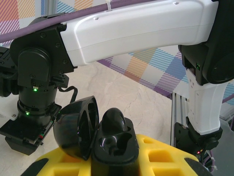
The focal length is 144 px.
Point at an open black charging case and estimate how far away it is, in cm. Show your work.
Location: (116, 146)
Opposite edges: (54, 135), (135, 135)
Span in the image = 135 − 54 = 81 px
Real span ≈ 3.8 cm
Distance = focal length × real span / span in the image = 144 × 3.8 / 81 = 6.8 cm
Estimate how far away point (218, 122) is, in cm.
34.7
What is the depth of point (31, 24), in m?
0.156
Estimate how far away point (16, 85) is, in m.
0.219
